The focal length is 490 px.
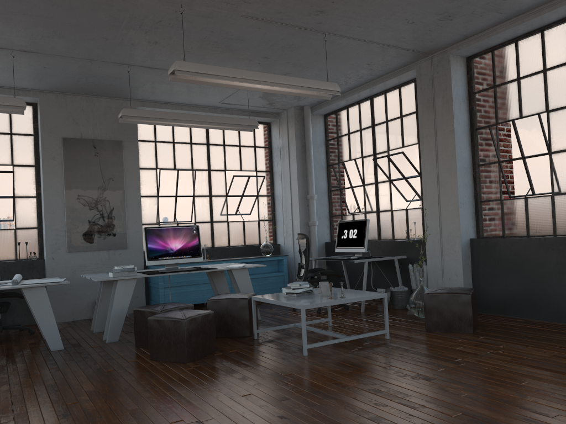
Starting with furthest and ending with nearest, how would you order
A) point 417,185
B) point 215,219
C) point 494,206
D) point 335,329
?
point 215,219, point 417,185, point 494,206, point 335,329

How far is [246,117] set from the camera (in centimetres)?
866

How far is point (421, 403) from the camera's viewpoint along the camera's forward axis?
2.99 metres

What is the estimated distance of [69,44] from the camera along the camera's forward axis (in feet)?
17.5

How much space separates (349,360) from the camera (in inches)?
161

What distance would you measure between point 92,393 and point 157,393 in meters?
0.49

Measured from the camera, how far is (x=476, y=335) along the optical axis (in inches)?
186

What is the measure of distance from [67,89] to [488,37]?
552 cm

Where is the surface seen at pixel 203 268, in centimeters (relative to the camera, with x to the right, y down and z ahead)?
(-99, 54, 613)

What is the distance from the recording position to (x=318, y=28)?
526cm

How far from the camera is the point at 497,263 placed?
5.70 m

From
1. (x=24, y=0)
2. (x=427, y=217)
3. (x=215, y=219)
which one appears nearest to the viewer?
(x=24, y=0)

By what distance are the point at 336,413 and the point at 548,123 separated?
13.6 ft

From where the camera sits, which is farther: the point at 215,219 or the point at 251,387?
the point at 215,219

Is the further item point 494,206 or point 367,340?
point 494,206

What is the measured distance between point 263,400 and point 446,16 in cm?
426

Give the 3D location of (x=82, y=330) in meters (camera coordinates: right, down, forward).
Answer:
(-2.51, 1.32, 6.15)

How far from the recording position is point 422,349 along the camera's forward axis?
4312mm

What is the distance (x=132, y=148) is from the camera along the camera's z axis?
296 inches

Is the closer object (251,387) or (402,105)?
(251,387)

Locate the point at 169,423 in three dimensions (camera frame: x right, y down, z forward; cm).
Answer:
(-67, 117, 289)

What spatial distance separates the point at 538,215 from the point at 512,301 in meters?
1.02

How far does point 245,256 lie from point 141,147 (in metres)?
2.49
